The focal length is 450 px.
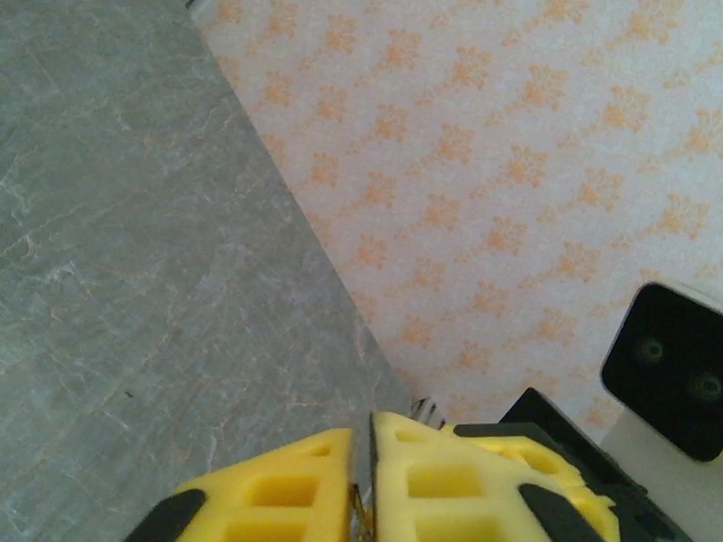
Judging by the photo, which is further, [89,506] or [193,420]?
[193,420]

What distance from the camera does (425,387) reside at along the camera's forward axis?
0.698m

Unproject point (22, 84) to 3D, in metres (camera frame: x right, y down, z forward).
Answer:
(-0.276, -0.155, 0.364)

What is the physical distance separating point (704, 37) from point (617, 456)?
20.67 inches

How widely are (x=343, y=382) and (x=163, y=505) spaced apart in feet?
1.605

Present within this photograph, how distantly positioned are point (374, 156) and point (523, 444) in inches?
21.58

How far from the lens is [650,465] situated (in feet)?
0.453

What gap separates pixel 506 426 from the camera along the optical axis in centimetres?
14.4

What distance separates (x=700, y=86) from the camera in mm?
478

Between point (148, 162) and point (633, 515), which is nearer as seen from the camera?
point (633, 515)

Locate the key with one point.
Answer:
(359, 510)

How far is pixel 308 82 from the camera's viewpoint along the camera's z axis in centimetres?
64.7

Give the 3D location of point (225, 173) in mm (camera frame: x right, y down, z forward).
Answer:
(-156, -118, 530)

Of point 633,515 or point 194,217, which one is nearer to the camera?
point 633,515

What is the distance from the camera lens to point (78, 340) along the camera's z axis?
1.028 ft

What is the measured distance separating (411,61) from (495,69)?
4.28 inches

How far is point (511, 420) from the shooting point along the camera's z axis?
0.559ft

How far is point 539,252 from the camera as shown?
0.582m
